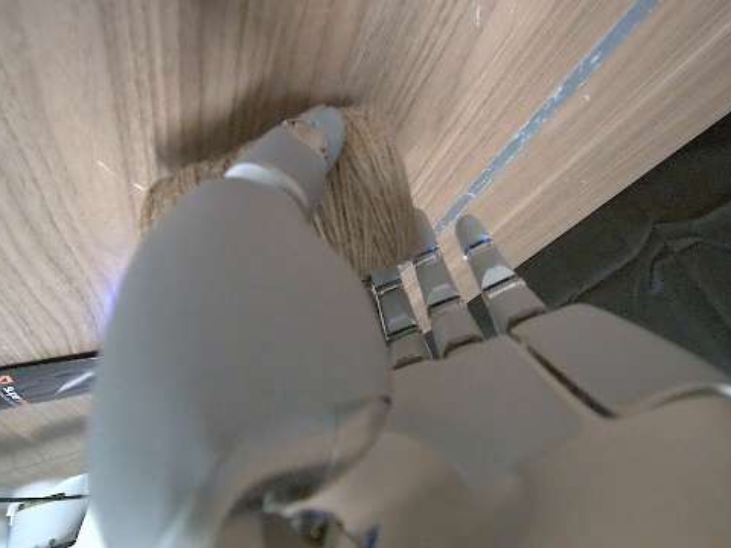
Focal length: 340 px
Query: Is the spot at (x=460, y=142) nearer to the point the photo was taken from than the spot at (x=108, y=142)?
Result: no
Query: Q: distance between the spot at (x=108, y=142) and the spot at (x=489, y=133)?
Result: The direct distance between the spot at (x=108, y=142) and the spot at (x=489, y=133) works out to 0.223 m.
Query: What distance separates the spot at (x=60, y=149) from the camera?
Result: The spot at (x=60, y=149) is at a depth of 0.145 m.
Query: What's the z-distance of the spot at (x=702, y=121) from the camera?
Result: The depth of the spot at (x=702, y=121) is 0.344 m.
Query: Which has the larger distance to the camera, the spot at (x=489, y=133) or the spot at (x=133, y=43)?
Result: Comparing how far the spot at (x=489, y=133) and the spot at (x=133, y=43) are from the camera, the farther is the spot at (x=489, y=133).
